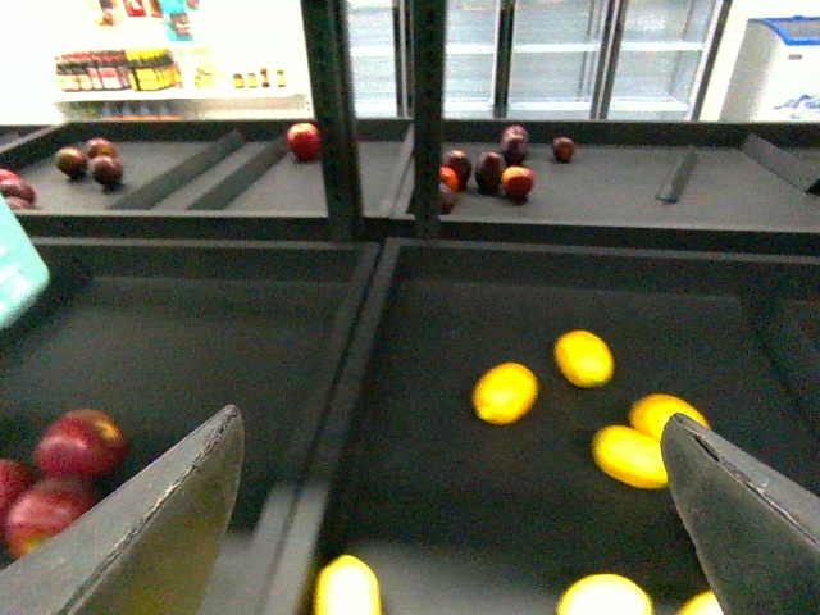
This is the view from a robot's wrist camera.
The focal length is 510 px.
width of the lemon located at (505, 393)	88 mm.
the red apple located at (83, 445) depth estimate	539 mm.
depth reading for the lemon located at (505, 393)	618 mm.
